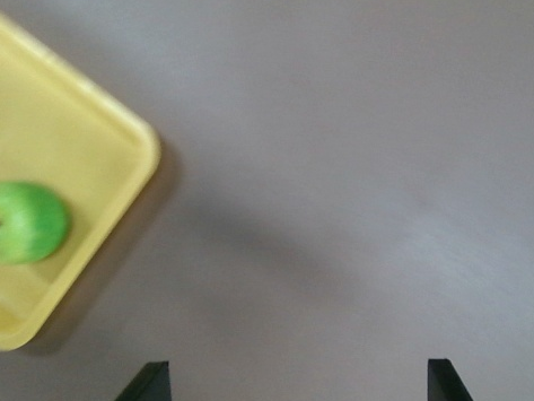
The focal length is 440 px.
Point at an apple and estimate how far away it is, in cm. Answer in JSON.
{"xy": [15, 224], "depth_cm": 38.2}
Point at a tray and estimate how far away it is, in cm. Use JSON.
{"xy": [78, 128], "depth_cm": 45.0}
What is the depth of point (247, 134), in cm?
44.0
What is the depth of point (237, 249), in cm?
43.6
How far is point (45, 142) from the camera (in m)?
0.452
